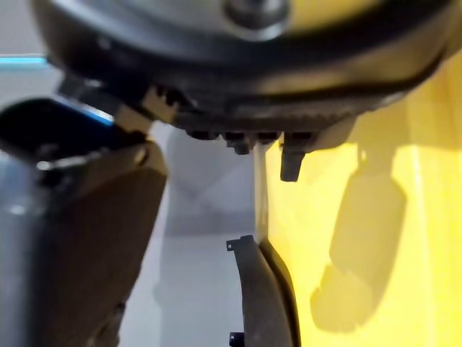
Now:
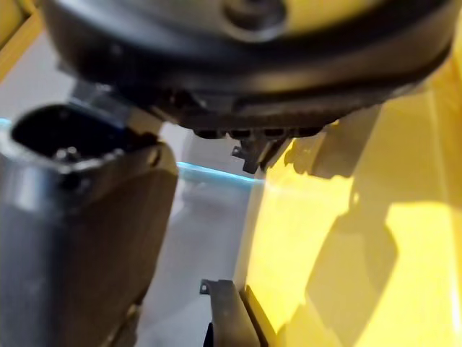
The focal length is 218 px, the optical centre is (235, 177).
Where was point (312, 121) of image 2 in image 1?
on the gripper
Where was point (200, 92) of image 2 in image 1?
on the gripper
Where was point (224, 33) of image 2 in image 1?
moved
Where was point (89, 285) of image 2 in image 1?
on the gripper
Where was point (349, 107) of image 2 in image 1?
on the gripper
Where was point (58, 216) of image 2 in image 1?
on the gripper
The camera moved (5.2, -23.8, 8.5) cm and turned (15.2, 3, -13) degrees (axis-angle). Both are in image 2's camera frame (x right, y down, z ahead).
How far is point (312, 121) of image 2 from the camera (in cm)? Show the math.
Same point in image 1: it moves with the camera, so can't triangulate
Depth by eye ≈ 7.3 cm
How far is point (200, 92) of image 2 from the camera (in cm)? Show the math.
Same point in image 1: it moves with the camera, so can't triangulate
Depth by eye ≈ 5.2 cm
